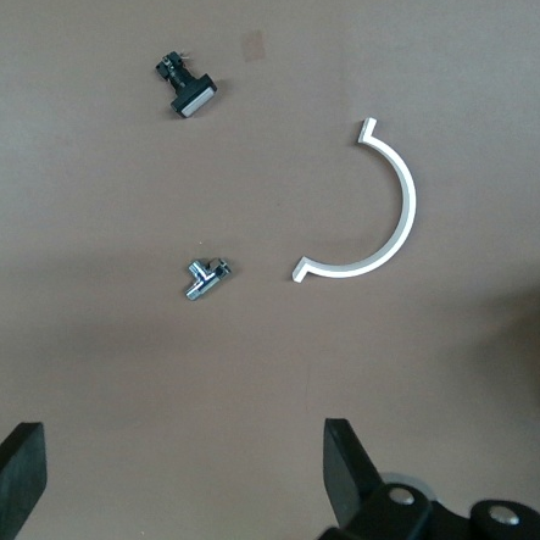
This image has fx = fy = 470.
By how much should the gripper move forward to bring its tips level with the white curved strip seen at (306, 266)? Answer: Around 37.3 cm.
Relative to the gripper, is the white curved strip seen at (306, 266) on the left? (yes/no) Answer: No.
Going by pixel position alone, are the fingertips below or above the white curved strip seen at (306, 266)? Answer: Below.
